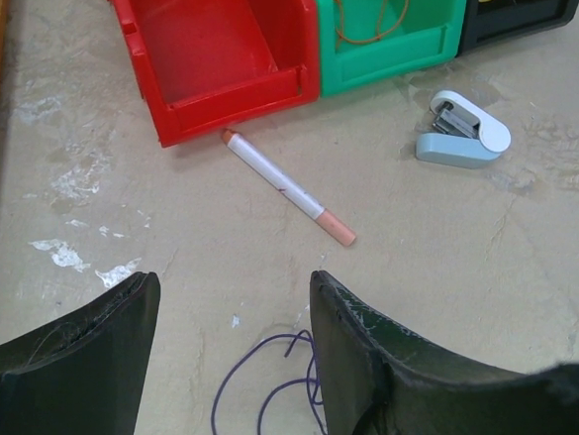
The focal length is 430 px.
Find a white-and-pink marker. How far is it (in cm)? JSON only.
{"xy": [235, 141], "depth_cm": 31.4}
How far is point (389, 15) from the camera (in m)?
0.365
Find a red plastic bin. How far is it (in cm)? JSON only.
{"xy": [218, 22], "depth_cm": 34.6}
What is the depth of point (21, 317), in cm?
27.7
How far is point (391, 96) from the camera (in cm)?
35.3
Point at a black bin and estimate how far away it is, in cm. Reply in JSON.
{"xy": [535, 7], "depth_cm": 34.5}
